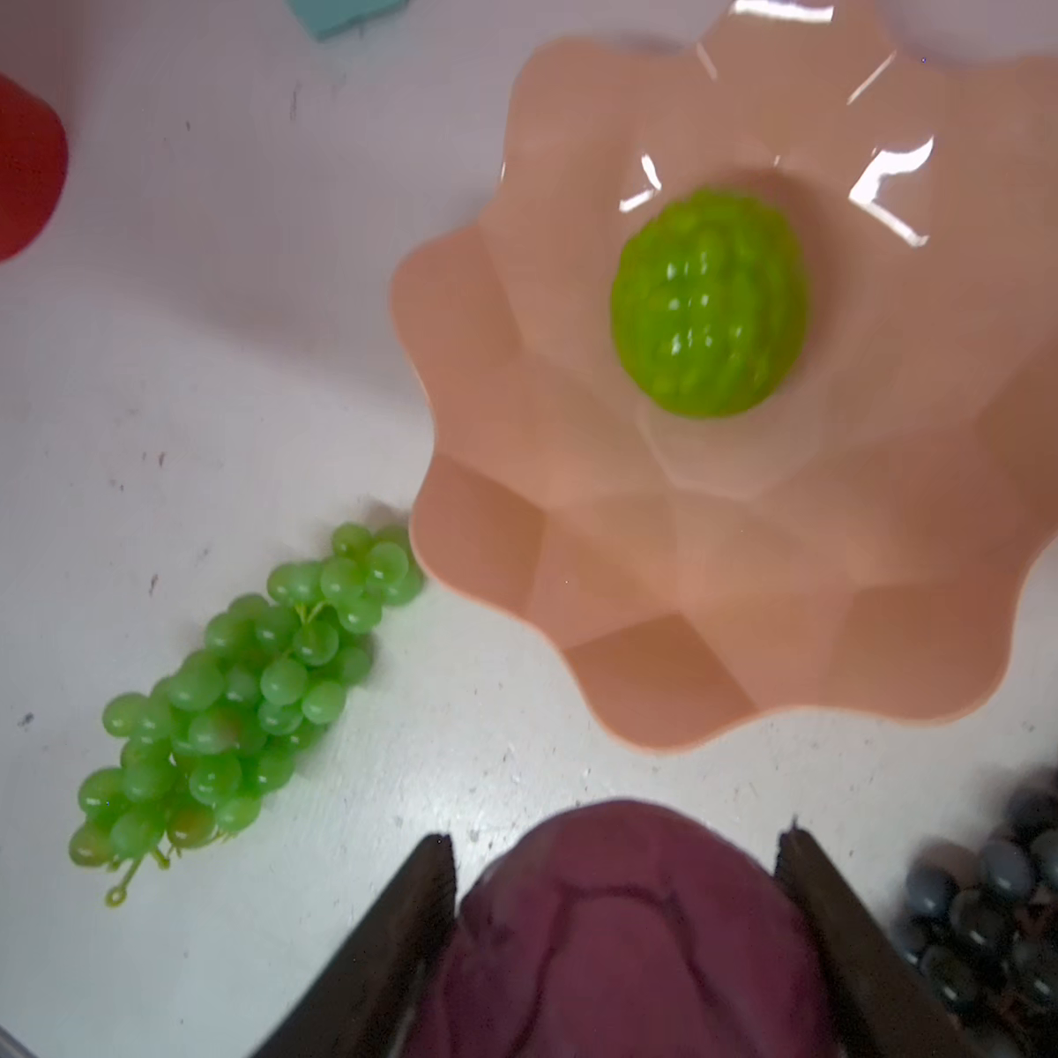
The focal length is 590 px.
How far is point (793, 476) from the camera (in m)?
0.247
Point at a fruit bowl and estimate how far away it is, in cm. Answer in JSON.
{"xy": [781, 556], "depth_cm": 23.4}
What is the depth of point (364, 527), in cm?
27.9
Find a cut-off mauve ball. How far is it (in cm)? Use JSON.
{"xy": [628, 942], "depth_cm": 6.6}
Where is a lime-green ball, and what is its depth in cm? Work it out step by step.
Location: (711, 284)
Opposite edges: (611, 303), (807, 303)
Size in pixels = 807 - 611 = 196 px
Real size: about 6.8 cm
Depth = focal length * real size / size in pixels = 590 * 6.8 / 196 = 20.5 cm
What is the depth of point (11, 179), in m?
0.342
